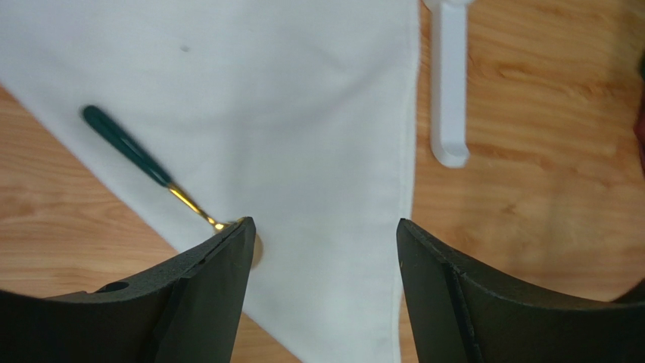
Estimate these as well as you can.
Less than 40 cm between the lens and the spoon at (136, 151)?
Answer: Yep
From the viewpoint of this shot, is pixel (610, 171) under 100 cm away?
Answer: Yep
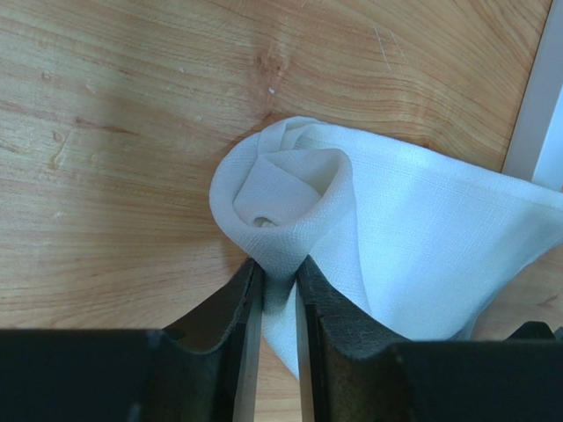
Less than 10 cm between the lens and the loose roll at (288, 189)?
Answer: Nope
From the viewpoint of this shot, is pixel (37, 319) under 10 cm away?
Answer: Nope
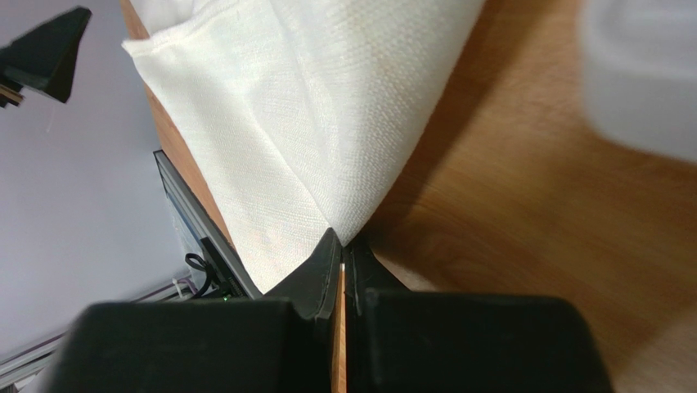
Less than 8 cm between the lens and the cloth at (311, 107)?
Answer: Nope
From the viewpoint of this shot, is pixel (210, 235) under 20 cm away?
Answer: Nope
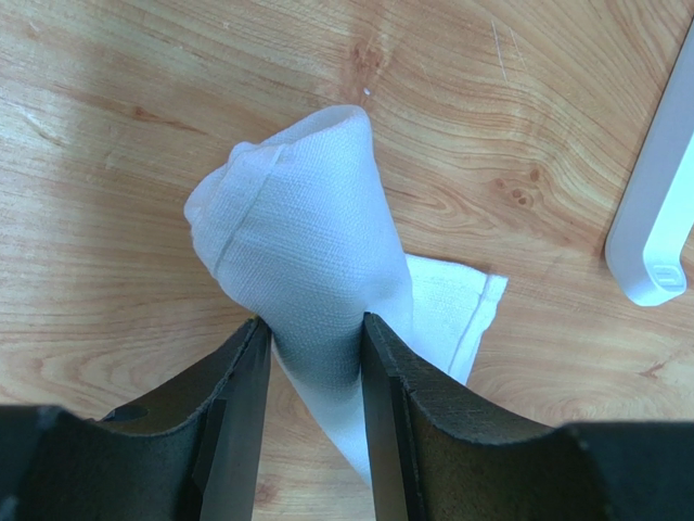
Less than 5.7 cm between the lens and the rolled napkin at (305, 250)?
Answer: Nope
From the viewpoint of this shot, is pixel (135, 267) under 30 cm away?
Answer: Yep
